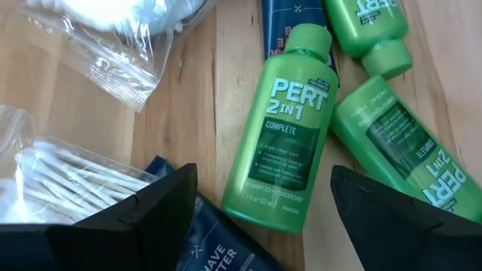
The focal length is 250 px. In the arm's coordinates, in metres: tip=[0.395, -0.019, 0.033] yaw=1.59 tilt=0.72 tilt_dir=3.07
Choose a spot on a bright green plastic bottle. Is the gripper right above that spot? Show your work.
Bright green plastic bottle: at (285, 135)
Going straight down, the gripper lands at: (265, 180)
Error right in the image: about 0.007 m
Error up in the image: about 0.017 m
Image right, in the arm's axes = (cos(yaw), sin(yaw)) = (cos(1.59), sin(1.59)) = (-0.019, 1.000)
Image up, in the arm's axes = (-sin(yaw), cos(yaw)) = (-1.000, -0.019)
Move = error right * image right + error up * image up = 0.007 * (-0.019, 1.000) + 0.017 * (-1.000, -0.019) = (-0.017, 0.007) m
Target = tip + move = (0.395, -0.019) + (-0.017, 0.007) = (0.378, -0.012) m
Distance to move = sqrt((-0.017)^2 + 0.007^2) = 0.018 m
Lined up (within 0.02 m)? 0.018 < 0.02, so yes
